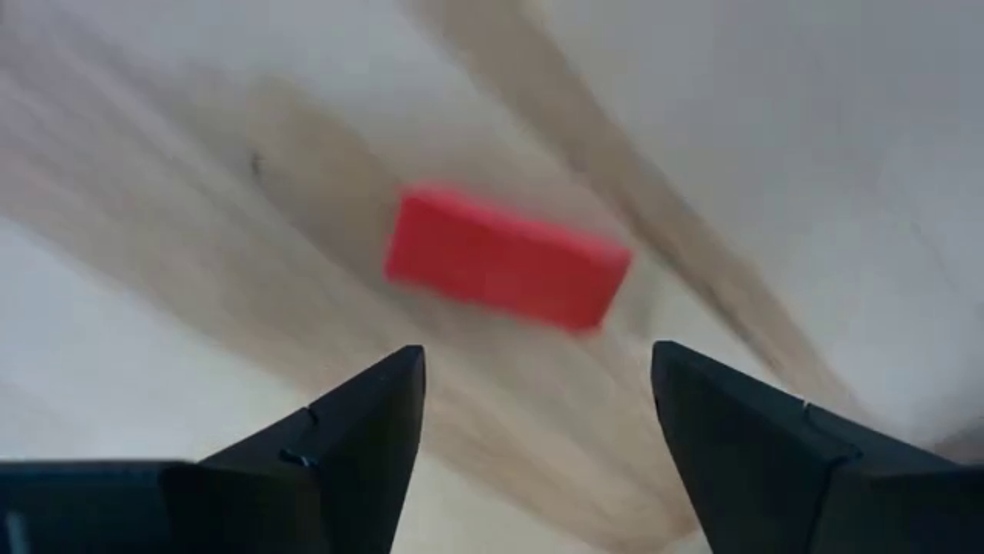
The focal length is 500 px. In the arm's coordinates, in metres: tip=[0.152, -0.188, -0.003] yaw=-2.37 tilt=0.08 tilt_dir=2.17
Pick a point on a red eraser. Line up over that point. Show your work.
Red eraser: pixel (509, 259)
Where the gripper would land: (538, 344)
Gap right in the image ≈ -0.007 m
Gap up in the image ≈ 0.024 m
Image right, in the arm's axes = (cos(yaw), sin(yaw)) = (cos(-2.37), sin(-2.37)) = (-0.717, -0.697)
Image up, in the arm's axes = (-sin(yaw), cos(yaw)) = (0.697, -0.717)
Move = gap right × image right + gap up × image up = -0.007 × (-0.717, -0.697) + 0.024 × (0.697, -0.717) = (0.022, -0.012) m
Target = tip + move = (0.152, -0.188) + (0.022, -0.012) = (0.174, -0.200) m
Distance to move = √(0.022² + (-0.012)²) = 0.025 m
Lined up before moving (within 0.02 m)? 0.025 ≥ 0.02, so no
